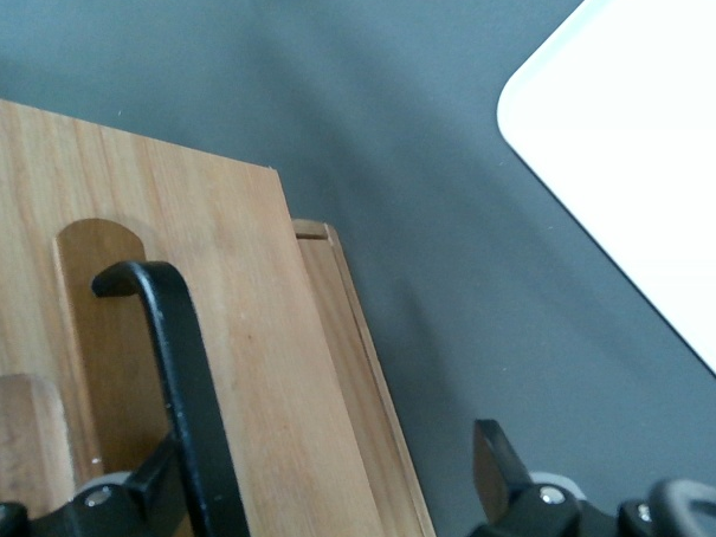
How far from the camera would you say the spot at pixel (x=565, y=243) is?
324 millimetres
Give me the range from the camera to the spot at pixel (x=436, y=470).
385 millimetres
Answer this for the image: the spot at pixel (x=100, y=204) closer to the camera than the spot at pixel (x=633, y=11)?
Yep
How far do you reckon the spot at pixel (x=100, y=204) is from the spot at pixel (x=614, y=228)?
301 millimetres
So how far away from us is the spot at pixel (x=614, y=228) in this picture?
302 millimetres
